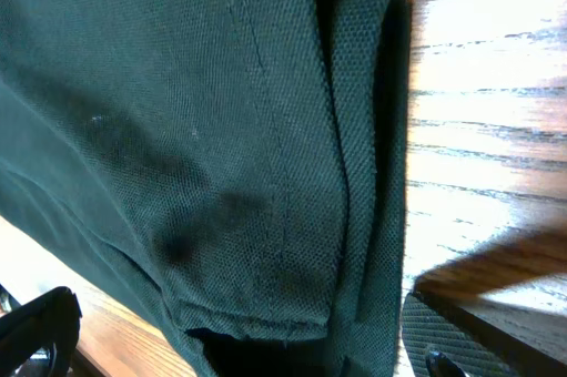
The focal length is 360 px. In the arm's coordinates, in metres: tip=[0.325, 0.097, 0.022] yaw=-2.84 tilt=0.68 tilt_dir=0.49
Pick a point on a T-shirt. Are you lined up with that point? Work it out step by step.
T-shirt: at (162, 115)
Going straight down, the gripper lands at: (247, 299)
Offset right in the image ≈ -0.048 m
Offset up in the image ≈ 0.036 m
Image right, in the arm's axes = (cos(yaw), sin(yaw)) = (cos(-2.84), sin(-2.84)) = (-0.955, -0.297)
Image up, in the arm's axes = (-sin(yaw), cos(yaw)) = (0.297, -0.955)
Move = offset right × image right + offset up × image up = -0.048 × (-0.955, -0.297) + 0.036 × (0.297, -0.955) = (0.057, -0.020) m
Goal = tip + move = (0.325, 0.097) + (0.057, -0.020) = (0.382, 0.077) m
Distance to move = √(0.057² + (-0.020)²) = 0.060 m
Lined up (within 0.02 m)? 0.060 ≥ 0.02, so no
